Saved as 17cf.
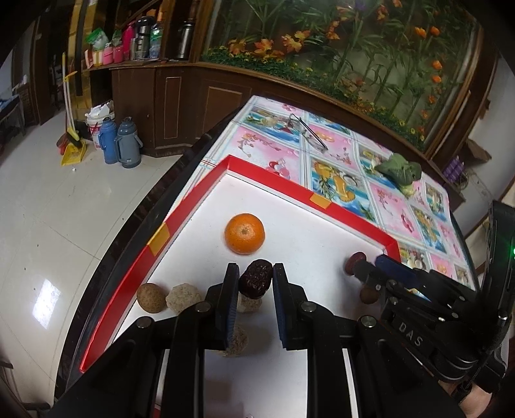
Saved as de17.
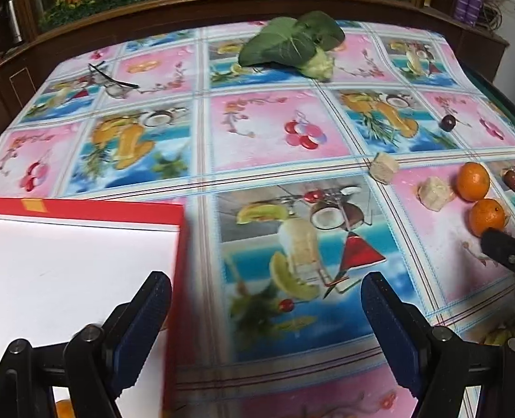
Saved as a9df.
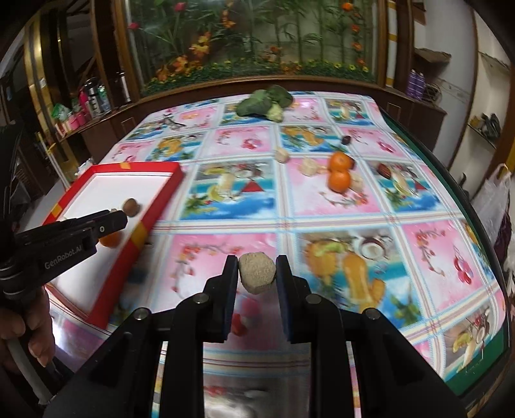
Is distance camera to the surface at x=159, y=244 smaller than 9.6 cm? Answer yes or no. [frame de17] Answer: no
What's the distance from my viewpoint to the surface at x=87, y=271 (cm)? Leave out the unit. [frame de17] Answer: 16.4
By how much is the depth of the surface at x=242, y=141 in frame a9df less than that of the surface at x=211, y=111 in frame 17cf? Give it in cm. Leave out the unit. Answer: 77.6
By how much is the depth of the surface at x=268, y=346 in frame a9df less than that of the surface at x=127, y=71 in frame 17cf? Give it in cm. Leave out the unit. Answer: 65.6
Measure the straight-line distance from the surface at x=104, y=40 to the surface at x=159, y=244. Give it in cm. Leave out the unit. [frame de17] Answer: 113.7
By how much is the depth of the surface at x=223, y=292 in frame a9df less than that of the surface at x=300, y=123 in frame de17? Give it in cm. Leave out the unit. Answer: 18.6
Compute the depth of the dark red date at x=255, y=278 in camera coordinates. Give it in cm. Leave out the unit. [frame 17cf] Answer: 11.4
